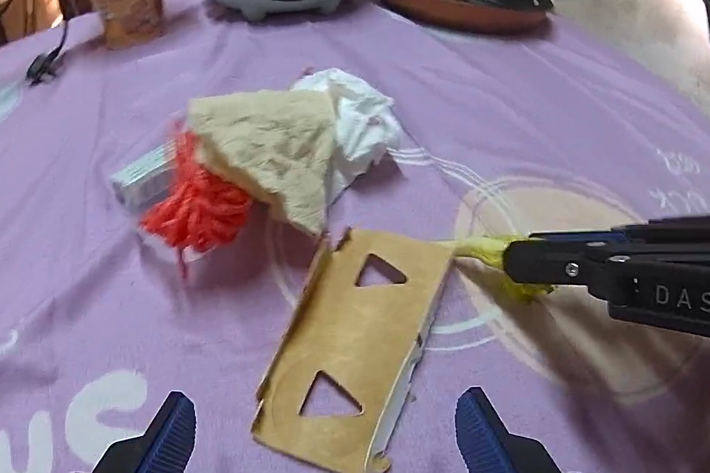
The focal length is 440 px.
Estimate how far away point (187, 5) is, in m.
0.53
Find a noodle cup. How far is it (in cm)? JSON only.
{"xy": [127, 1], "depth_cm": 38.9}
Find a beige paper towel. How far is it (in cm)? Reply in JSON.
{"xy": [275, 153], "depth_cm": 18.8}
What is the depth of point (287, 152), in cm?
19.8
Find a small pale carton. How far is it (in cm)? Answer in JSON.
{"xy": [141, 175], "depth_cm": 23.2}
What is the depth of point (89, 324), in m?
0.20
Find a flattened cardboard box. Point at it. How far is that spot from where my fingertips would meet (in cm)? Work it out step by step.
Where the fingertips would meet: at (325, 397), depth ≈ 13.1 cm
Flattened cardboard box: at (355, 355), depth ≈ 18.0 cm
Forward = object depth - fingertip depth = 18.0 - 13.1 = 4.9 cm
Right of the fingertips ≈ 1.2 cm
Down from the fingertips ≈ -0.4 cm
Distance = sqrt(forward^2 + right^2 + down^2) = sqrt(4.9^2 + 1.2^2 + (-0.4)^2) = 5.1 cm
